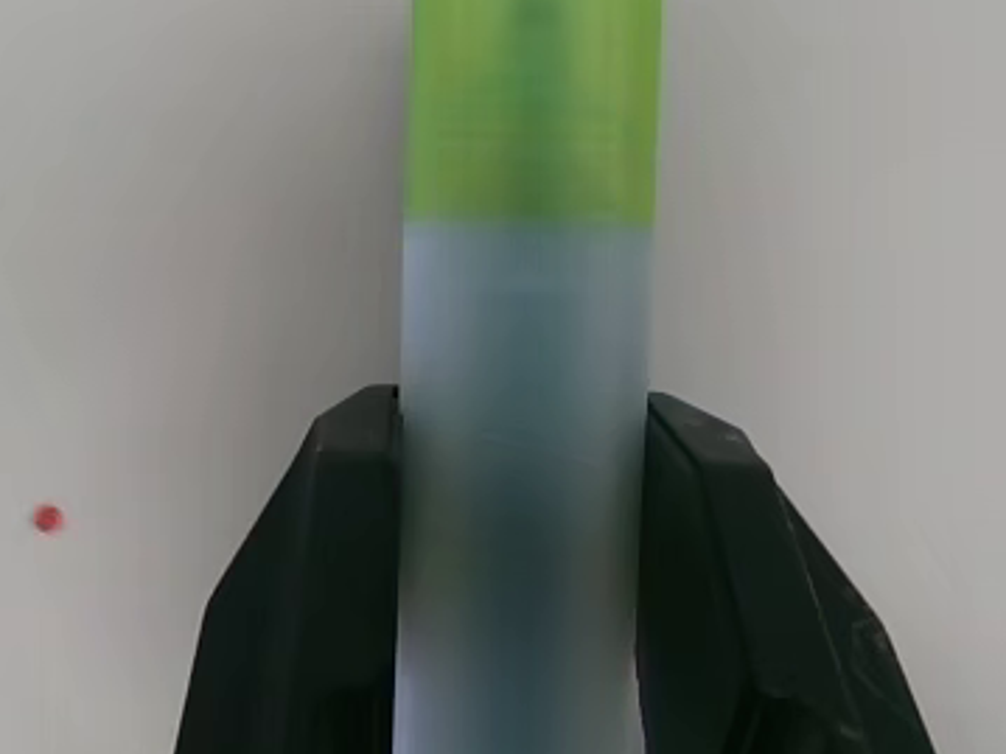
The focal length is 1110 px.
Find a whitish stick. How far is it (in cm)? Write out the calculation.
Pixel: (525, 388)
Endpoints: (402, 363), (646, 373)
Size in pixels = sqrt((646 - 402)^2 + (373 - 363)^2) = 244 px
True size: about 2.4 cm
Distance = focal length * true size / size in pixels = 1110 * 2.4 / 244 = 10.9 cm
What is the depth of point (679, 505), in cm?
10.1
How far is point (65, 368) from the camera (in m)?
0.162
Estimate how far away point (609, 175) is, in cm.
10.5
